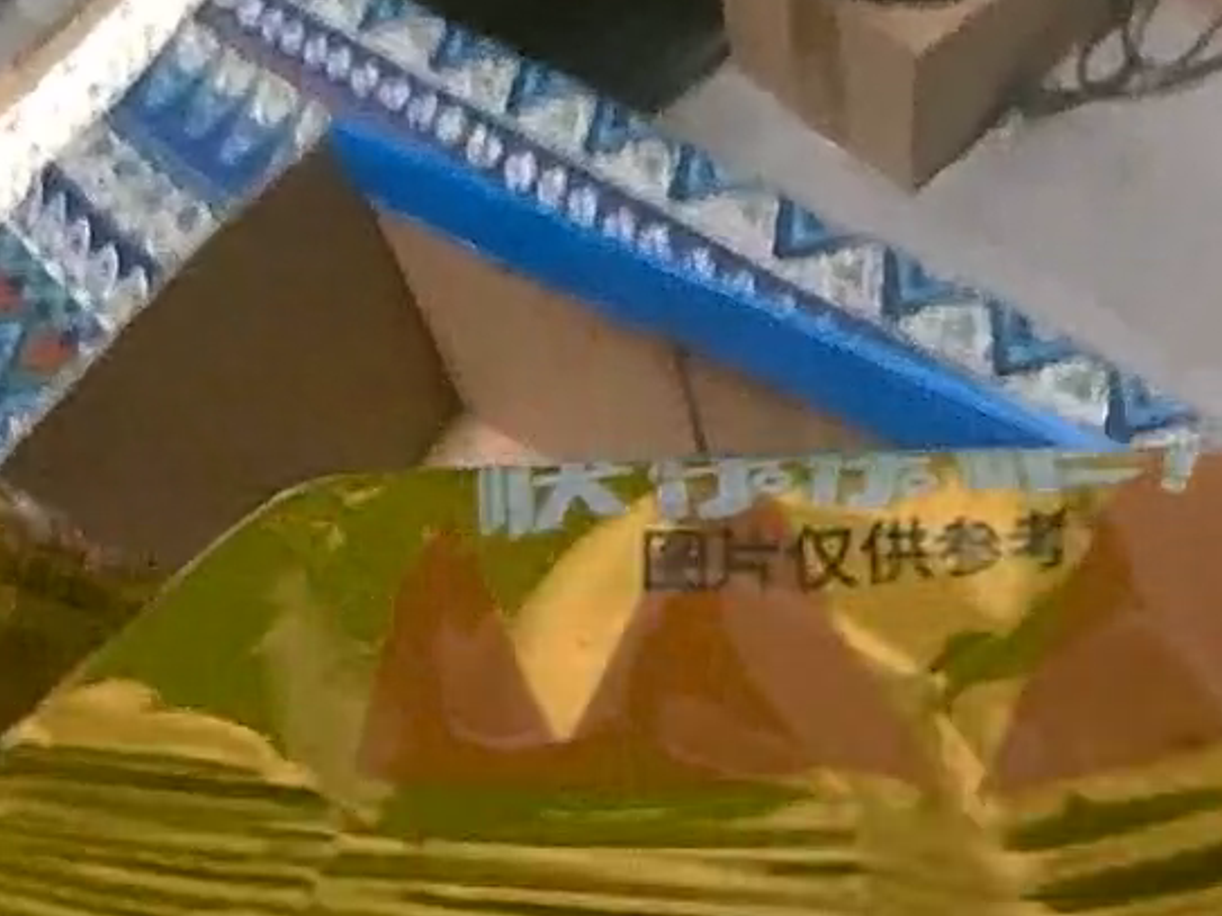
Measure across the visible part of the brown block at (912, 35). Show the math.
True span ≈ 26.0 cm
Opposite edges: (730, 62), (1113, 6)
Apparent span = √((1113 − 730)² + (62 − 6)²) = 387 px
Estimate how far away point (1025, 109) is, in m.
0.899
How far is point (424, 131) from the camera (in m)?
0.420
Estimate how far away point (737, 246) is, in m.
0.382
